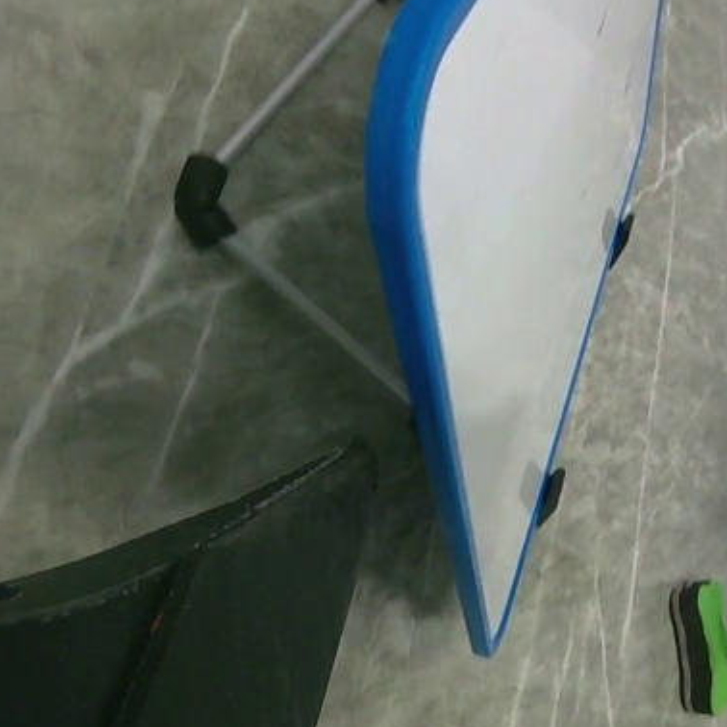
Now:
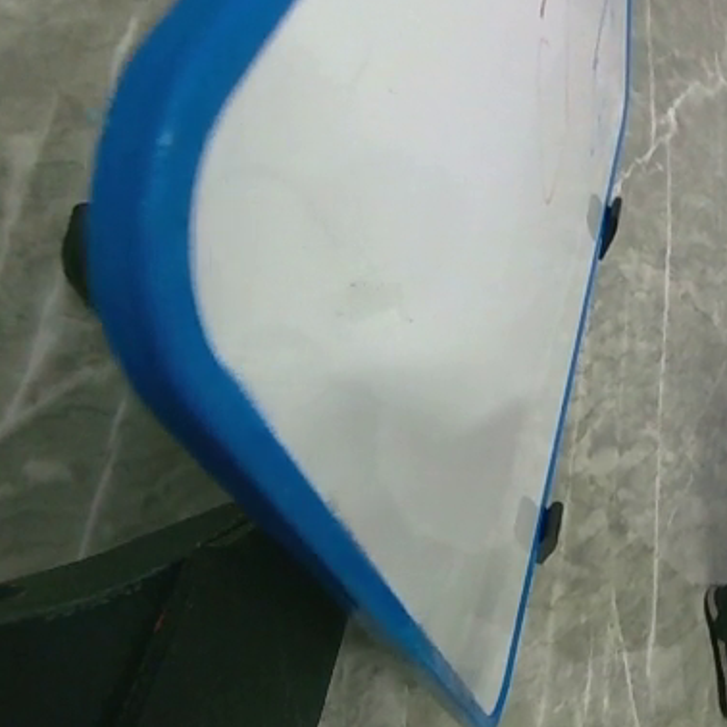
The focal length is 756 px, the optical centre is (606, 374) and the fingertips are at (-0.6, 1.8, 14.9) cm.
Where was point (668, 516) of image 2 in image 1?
[649, 514]
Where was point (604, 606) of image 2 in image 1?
[588, 584]
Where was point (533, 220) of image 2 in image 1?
[555, 223]
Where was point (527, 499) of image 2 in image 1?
[533, 463]
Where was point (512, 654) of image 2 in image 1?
[512, 593]
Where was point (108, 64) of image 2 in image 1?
[223, 43]
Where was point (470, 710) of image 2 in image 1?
[482, 622]
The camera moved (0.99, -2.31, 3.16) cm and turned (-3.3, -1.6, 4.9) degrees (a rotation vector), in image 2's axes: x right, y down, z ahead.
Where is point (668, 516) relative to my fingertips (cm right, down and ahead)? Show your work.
Match in image 1: (649, 514)
Lens distortion: small
Corrected for the turn = (649, 514) rotated by (3.3, 1.6, -4.9) degrees = (680, 465)
Shift in y = 465 - 516 = -51 px
Pixels from centre = 465 - 374 = 91 px
Depth = (focal length · move down - pixels from centre · move ahead) / shift = (756 · (-2.31) - 91 · 3.16) / (-51) = (-1746.36 - 287.56) / (-51) = -2033.92 / (-51) = 39.9 cm
Right of the camera = (x - centre x) · depth / focal length = (668 - 606) · 39.9 / 756 = 3.3 cm
Down from the camera = (y - centre y) · depth / focal length = (516 - 374) · 39.9 / 756 = 7.5 cm
From the fingertips = (right, down, depth) - fingertips = (3.3, 7.5, 39.9) - (-0.6, 1.8, 14.9) = (3.9, 5.7, 25.0) cm
If I closed now, would that point be between the fingertips? no
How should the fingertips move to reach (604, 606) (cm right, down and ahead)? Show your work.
Match in image 1: (588, 584)
Lens distortion: small
Corrected for the turn = (588, 584) rotated by (3.3, 1.6, -4.9) degrees = (625, 538)
Shift in y = 538 - 606 = -68 px
Pixels from centre = 538 - 374 = 164 px
Depth = (focal length · move down - pixels from centre · move ahead) / shift = (756 · (-2.31) - 164 · 3.16) / (-68) = (-1746.36 - 518.24) / (-68) = -2264.6 / (-68) = 33.3 cm
Right of the camera = (x - centre x) · depth / focal length = (604 - 606) · 33.3 / 756 = -0.1 cm
Down from the camera = (y - centre y) · depth / focal length = (606 - 374) · 33.3 / 756 = 10.2 cm
From the fingertips = (right, down, depth) - fingertips = (-0.1, 10.2, 33.3) - (-0.6, 1.8, 14.9) = (0.5, 8.4, 18.4) cm
If I closed now, would that point be between the fingertips? no
